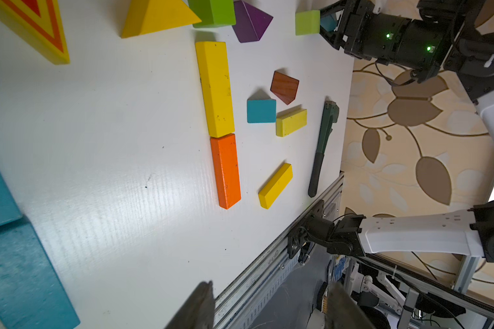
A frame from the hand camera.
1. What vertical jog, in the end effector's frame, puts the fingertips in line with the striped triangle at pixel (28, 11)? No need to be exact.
Up by 4 in.
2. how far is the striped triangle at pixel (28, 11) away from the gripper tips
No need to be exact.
7 in.
